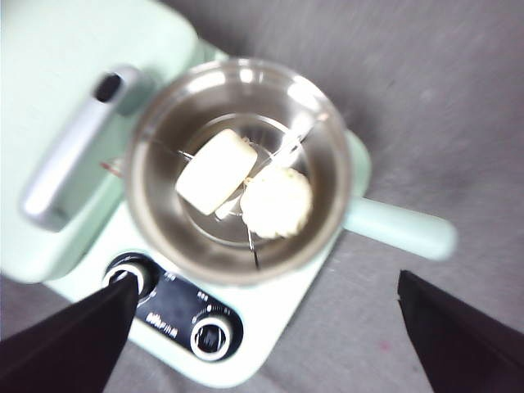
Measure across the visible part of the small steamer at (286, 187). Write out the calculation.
Physical size ≈ 13.6 cm
Endpoints: (271, 62), (297, 267)
Size in pixels = √((297 − 271)² + (267 − 62)²) = 207 px
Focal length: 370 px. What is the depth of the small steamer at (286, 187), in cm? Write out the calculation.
Depth = focal length × physical size / size in pixels = 370 × 13.6 / 207 = 24.3 cm
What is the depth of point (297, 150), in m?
0.27
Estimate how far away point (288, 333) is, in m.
0.37
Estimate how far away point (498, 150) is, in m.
0.39
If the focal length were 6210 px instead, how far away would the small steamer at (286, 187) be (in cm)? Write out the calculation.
Depth = focal length × physical size / size in pixels = 6210 × 13.6 / 207 = 408.0 cm
